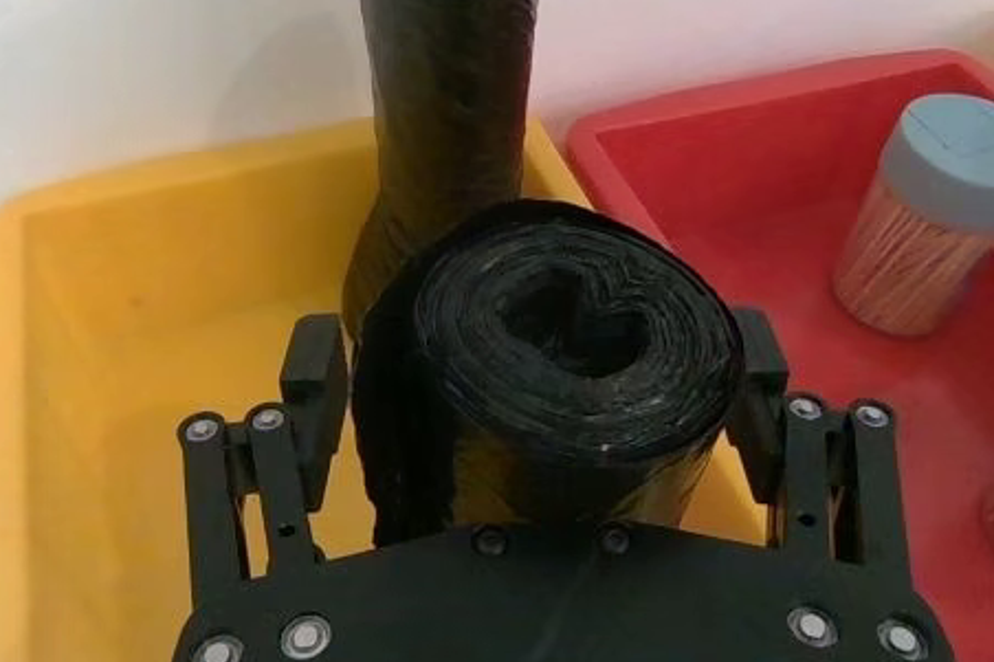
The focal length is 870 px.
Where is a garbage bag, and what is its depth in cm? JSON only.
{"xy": [546, 372], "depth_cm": 13.5}
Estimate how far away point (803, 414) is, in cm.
15.0
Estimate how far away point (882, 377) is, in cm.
33.5
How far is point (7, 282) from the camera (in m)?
0.264
